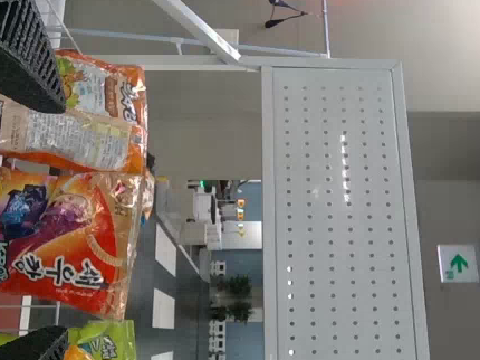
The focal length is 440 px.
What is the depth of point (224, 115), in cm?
183.1
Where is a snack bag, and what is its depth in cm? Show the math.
Position in the image: (54, 237)
Edge pixels: (30, 294), (47, 174)
Span in pixels = sqrt((47 - 30)**2 + (294 - 174)**2) = 121 px
Real span ~ 13.2 cm
Distance from the camera = focal length * real span / span in pixels = 440 * 13.2 / 121 = 48.0 cm
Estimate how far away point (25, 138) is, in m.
0.476
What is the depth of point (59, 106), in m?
0.167
